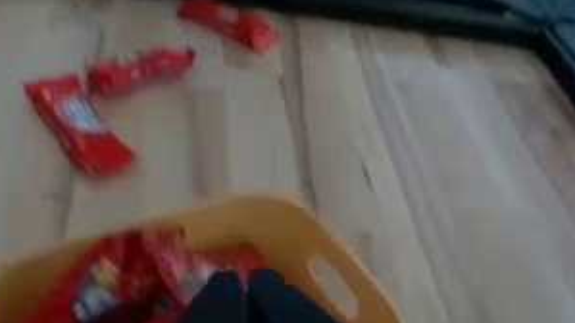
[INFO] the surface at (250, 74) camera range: 482 millimeters.
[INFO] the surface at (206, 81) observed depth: 458 millimeters.
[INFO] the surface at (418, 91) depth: 522 millimeters.
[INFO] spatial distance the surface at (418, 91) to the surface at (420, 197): 128 millimeters.
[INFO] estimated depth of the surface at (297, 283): 297 millimeters.
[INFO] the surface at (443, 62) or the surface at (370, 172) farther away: The surface at (443, 62).
